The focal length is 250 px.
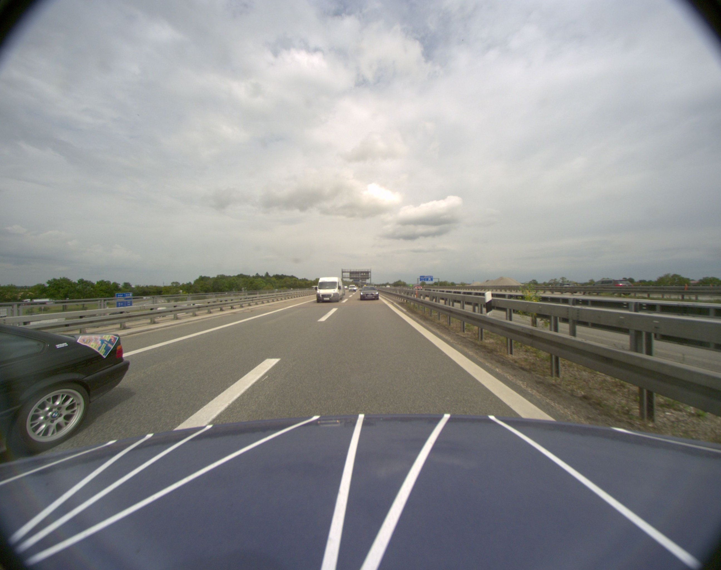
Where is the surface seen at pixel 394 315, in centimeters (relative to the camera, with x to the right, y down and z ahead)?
(156, 133, 1218)

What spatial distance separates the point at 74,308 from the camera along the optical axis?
8.79 metres

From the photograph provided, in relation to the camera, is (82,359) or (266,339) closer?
(82,359)

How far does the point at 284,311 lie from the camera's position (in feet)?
56.6

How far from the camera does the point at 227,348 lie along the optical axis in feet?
23.3

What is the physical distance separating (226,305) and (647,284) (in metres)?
35.1

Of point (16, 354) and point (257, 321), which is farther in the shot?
point (257, 321)

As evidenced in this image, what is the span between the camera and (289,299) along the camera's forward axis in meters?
29.8

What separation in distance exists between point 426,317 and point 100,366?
10.2 meters

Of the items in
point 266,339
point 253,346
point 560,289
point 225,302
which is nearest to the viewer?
point 253,346

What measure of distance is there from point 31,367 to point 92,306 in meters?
9.55

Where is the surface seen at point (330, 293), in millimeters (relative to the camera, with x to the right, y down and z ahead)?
(-2866, 540, 23046)

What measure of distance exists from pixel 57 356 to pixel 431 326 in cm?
883

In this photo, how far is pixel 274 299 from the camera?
81.5ft

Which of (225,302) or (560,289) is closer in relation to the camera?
(225,302)

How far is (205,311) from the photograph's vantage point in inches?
550

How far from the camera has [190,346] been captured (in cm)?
739

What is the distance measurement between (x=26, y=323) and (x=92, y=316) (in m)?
1.67

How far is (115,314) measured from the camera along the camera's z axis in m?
9.18

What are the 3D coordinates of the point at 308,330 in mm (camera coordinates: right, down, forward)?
(-2006, 1602, 9481)

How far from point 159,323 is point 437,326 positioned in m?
12.3

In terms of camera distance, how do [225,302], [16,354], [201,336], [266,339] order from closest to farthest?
[16,354]
[266,339]
[201,336]
[225,302]

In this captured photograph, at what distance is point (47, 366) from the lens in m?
2.55
